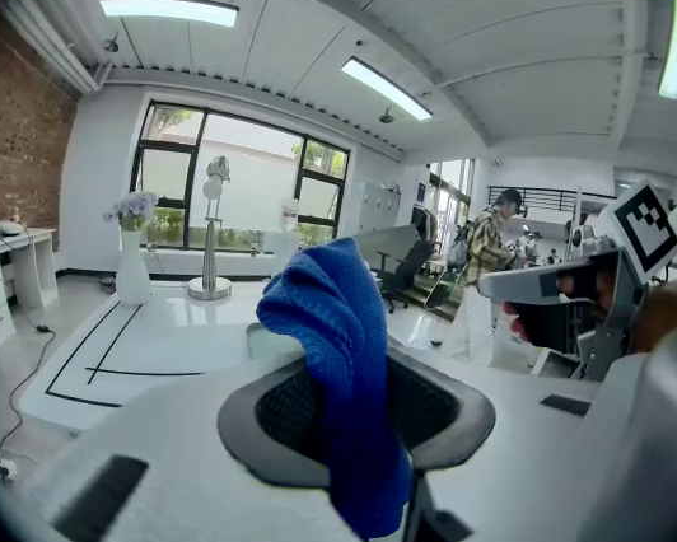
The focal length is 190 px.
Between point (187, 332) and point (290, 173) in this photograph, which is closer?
point (187, 332)

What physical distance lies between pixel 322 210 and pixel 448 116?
2.632m

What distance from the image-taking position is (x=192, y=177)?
88.98 inches

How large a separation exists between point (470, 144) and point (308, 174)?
9.509ft

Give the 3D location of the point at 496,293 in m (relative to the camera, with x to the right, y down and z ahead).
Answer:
(0.144, 0.024, 0.144)

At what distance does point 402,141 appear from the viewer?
10.288 feet

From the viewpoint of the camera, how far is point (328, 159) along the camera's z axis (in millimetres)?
3262

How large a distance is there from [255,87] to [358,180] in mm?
2348

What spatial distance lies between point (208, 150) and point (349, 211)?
2526 mm

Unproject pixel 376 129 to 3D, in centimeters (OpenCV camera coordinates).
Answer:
(64.6, -253.1, 284.8)

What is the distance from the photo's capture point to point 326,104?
2.326m

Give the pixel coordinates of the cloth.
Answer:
(336, 351)

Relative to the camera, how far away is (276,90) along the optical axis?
203.1 cm

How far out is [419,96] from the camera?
5.523 ft

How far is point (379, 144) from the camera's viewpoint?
3.277 meters

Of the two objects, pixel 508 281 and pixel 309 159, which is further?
pixel 309 159

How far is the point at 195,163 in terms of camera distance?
7.255 feet

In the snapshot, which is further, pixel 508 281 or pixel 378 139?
pixel 378 139
